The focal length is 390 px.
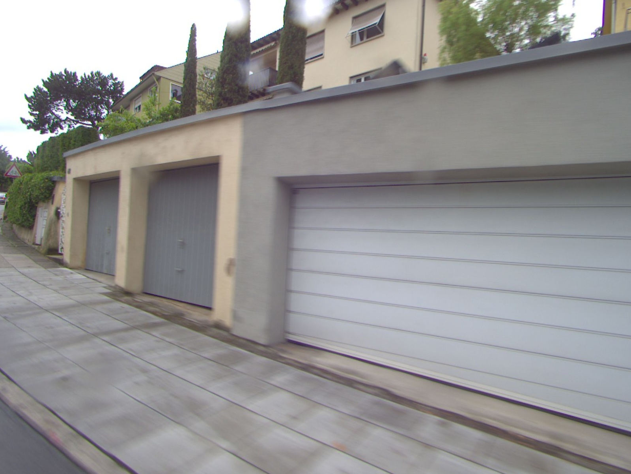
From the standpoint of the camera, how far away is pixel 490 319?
3768 millimetres

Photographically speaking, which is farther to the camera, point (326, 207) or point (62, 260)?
point (62, 260)

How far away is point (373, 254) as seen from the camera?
4.50m

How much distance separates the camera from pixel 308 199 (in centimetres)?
506

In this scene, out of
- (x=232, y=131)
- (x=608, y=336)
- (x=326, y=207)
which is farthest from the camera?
(x=232, y=131)

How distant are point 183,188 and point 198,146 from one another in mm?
1051

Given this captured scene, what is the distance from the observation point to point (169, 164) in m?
6.46

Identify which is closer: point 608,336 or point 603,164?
point 603,164

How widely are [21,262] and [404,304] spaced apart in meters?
9.35

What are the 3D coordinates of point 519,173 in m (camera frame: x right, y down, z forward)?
(1.87, -0.56, 3.51)

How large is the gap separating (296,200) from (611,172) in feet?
11.0

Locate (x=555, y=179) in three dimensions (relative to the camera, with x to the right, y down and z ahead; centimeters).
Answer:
(220, -50, 350)

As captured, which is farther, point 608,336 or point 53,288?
point 53,288

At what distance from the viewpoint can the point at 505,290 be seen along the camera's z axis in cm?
372

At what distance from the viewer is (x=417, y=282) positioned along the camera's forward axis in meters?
4.20

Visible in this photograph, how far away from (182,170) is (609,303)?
610 cm

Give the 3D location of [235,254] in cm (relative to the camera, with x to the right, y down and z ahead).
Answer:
(-108, 22, 528)

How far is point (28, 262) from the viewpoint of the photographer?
9.54 metres

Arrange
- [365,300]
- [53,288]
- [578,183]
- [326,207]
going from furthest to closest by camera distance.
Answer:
[53,288] → [326,207] → [365,300] → [578,183]

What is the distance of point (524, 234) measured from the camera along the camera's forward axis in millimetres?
3640

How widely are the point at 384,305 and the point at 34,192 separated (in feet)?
36.4

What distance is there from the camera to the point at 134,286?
7254 millimetres

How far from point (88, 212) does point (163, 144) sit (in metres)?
4.17
